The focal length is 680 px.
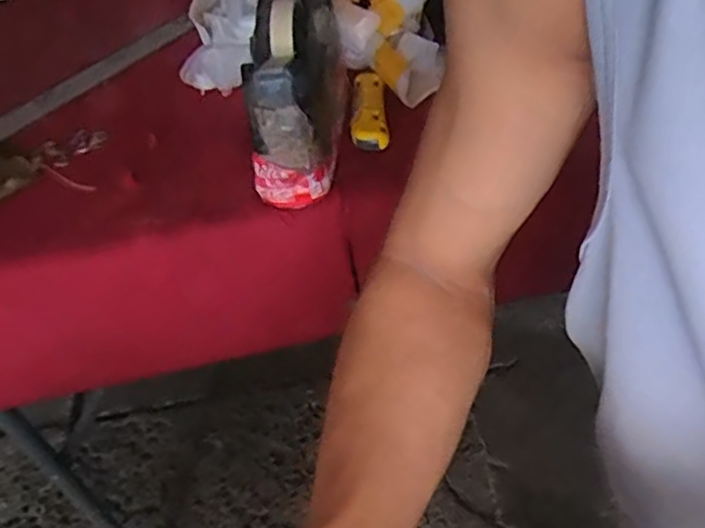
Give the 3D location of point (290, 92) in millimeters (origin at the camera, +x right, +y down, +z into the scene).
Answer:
(-46, -128, 512)

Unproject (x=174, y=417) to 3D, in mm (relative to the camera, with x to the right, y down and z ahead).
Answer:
(-348, 301, 1349)

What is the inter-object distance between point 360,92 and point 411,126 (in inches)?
2.47

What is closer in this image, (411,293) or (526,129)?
(526,129)

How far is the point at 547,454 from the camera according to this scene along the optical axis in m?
1.134

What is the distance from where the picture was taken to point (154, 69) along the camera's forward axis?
78.2cm

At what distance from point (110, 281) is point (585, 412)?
2.959 ft

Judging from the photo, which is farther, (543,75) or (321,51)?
(321,51)

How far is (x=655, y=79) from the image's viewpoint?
0.195 m

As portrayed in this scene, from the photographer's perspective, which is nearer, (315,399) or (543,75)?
(543,75)

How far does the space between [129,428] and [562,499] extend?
824 mm

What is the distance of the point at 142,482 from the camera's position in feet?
4.101

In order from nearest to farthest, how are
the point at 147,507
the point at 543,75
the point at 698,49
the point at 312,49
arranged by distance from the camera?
the point at 698,49, the point at 543,75, the point at 312,49, the point at 147,507

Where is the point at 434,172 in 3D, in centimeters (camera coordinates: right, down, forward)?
(3.8, -4.2, 30.5)

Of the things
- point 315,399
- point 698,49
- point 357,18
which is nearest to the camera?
point 698,49

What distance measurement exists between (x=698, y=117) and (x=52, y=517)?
1.340 meters

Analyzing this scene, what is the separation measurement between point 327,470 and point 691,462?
15.8 cm

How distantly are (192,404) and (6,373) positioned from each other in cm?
77.5

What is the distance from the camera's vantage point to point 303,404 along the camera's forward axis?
1.333 meters

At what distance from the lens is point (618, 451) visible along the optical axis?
314 mm

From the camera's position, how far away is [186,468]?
1259 mm

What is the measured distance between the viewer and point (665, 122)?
0.659ft

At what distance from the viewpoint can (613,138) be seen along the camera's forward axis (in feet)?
0.731
